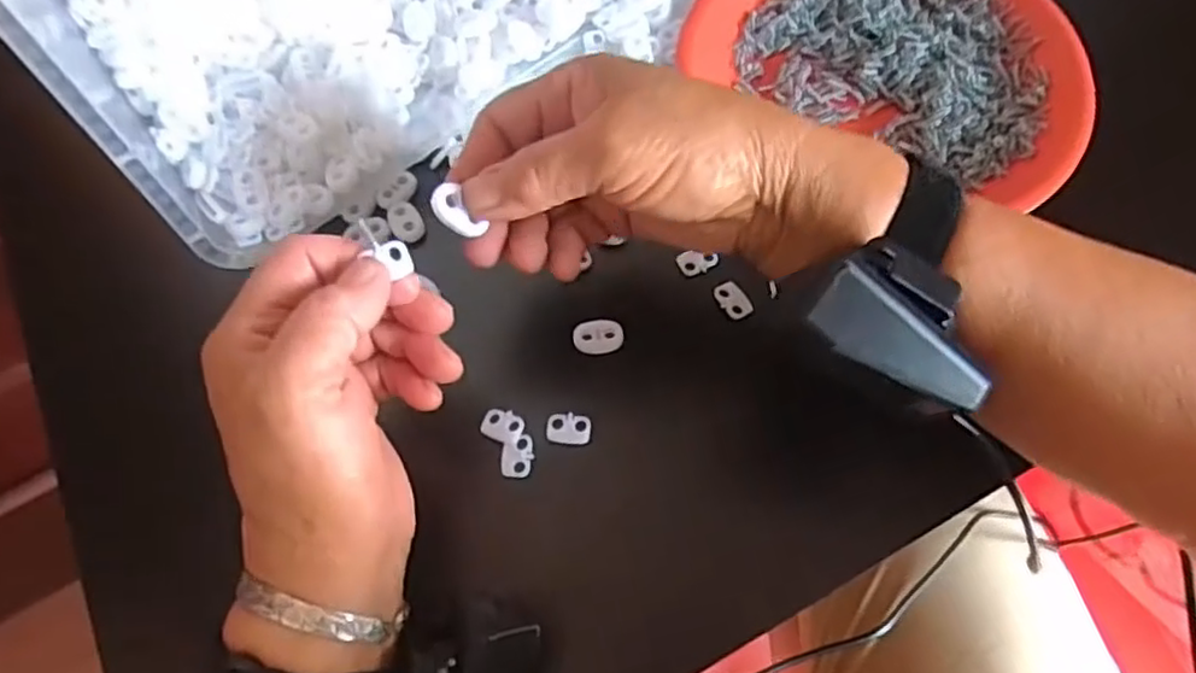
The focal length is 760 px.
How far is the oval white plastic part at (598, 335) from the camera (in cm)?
34.7
